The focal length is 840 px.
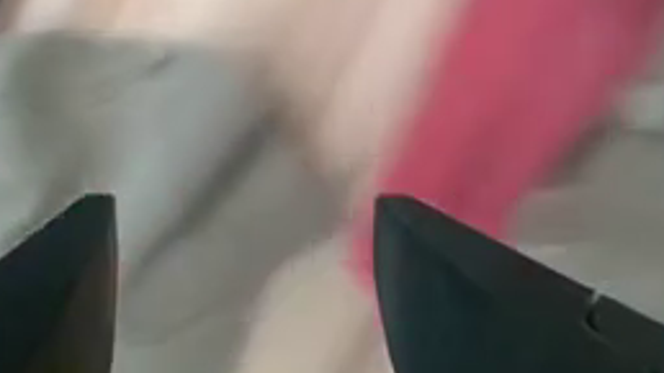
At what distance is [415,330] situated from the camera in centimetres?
9.8

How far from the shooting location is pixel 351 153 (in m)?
0.358

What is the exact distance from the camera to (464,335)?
86mm

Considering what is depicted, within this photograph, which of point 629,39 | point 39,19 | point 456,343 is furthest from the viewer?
point 39,19

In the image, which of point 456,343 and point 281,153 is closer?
point 456,343

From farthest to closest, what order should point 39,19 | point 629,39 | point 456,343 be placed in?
point 39,19 → point 629,39 → point 456,343

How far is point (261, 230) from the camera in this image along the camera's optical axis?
0.362m

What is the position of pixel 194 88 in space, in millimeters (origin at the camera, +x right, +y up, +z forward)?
(-60, 42, 357)

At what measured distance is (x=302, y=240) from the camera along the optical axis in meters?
0.361

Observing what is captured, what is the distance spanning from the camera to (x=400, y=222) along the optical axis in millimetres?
102

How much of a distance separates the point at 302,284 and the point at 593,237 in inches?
4.48

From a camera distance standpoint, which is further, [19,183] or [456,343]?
[19,183]

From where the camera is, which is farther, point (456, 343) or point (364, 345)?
point (364, 345)

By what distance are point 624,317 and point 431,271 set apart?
0.065 feet

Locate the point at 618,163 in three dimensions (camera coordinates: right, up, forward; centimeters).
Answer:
(10.2, 1.0, 32.8)

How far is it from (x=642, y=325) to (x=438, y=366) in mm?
23

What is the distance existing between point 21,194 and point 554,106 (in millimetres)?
222

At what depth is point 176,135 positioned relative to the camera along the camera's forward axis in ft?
1.120

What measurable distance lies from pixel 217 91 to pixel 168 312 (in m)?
0.093

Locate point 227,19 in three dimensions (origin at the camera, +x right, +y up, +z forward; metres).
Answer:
(-0.048, 0.077, 0.378)

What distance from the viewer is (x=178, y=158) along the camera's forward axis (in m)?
0.331

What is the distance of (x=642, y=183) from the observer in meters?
0.327

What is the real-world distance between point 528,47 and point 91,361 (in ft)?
0.887
